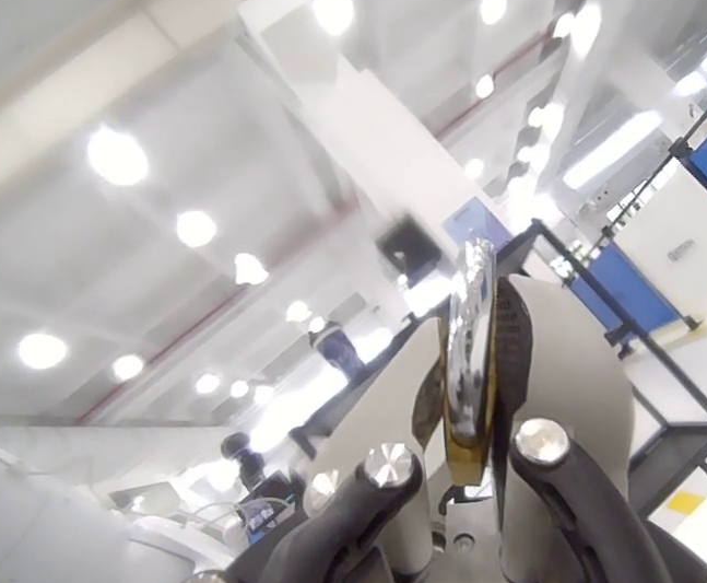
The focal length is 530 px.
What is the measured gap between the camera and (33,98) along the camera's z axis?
277.5 centimetres

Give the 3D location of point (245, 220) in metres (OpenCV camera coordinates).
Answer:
(-0.856, -0.581, 4.637)

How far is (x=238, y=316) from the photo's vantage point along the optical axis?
5552mm

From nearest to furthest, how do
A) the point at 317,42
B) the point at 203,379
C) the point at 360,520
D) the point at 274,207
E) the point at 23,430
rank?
the point at 360,520 < the point at 317,42 < the point at 274,207 < the point at 23,430 < the point at 203,379

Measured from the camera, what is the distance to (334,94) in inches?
122.36

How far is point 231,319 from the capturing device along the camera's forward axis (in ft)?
18.08

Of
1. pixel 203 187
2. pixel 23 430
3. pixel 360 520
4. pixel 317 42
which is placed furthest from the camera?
pixel 23 430

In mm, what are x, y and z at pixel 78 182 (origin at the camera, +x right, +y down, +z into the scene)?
(-1561, -629, 3473)

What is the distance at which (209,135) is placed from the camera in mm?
3736

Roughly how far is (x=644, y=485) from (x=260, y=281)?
461.3 cm

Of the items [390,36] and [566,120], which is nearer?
[390,36]

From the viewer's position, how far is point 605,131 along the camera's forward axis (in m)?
5.29

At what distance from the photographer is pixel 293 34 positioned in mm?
2766

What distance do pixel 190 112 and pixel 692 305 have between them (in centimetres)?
357.3

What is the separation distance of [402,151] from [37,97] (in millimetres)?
1708

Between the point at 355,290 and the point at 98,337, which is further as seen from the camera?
the point at 355,290

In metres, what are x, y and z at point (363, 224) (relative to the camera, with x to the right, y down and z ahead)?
(0.100, -0.672, 5.393)

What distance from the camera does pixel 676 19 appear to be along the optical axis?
4.63m

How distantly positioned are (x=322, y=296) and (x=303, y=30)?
332.8 cm

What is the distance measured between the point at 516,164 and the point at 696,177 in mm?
2994

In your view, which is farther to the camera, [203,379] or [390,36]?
[203,379]

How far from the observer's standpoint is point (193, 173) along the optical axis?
3952mm

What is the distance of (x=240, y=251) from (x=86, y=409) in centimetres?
219.0
